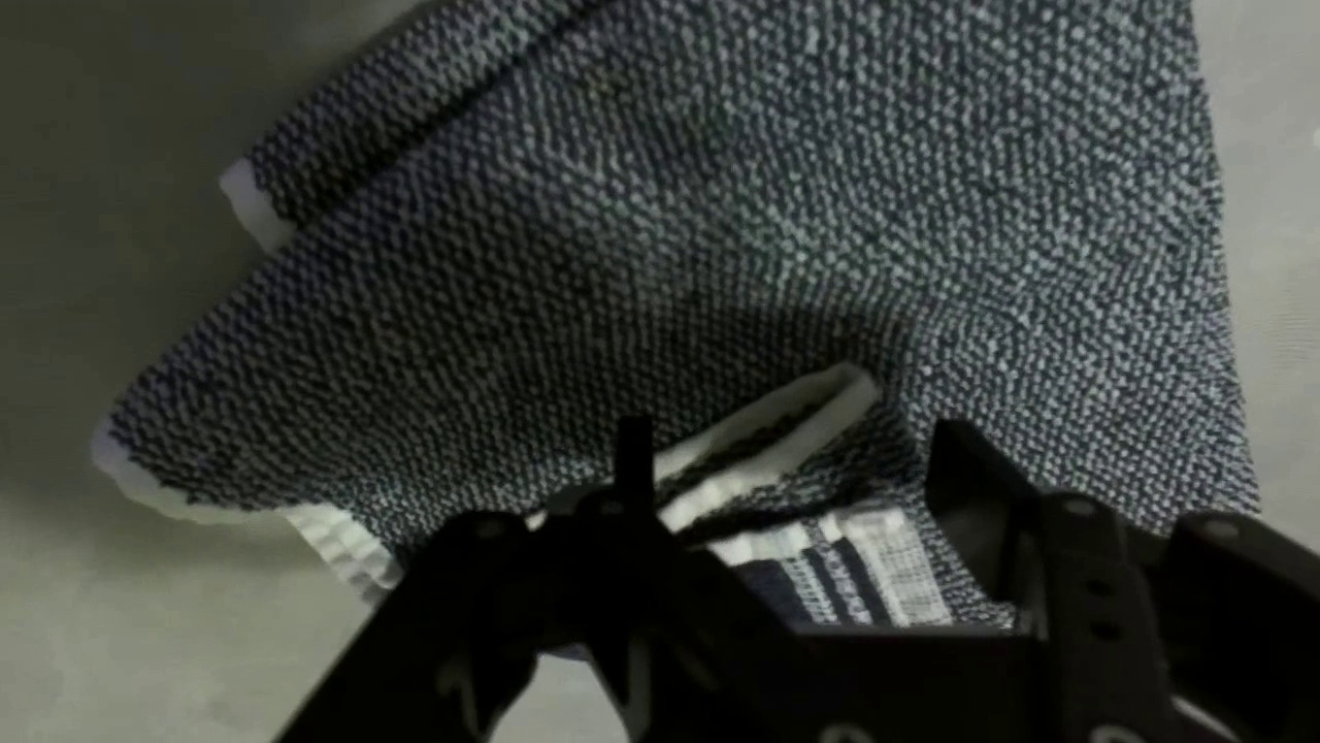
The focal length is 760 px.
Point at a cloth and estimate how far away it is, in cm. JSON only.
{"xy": [662, 207], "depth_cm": 15.0}
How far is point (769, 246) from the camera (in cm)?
15.4
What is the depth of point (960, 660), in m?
0.091
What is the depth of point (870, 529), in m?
0.179
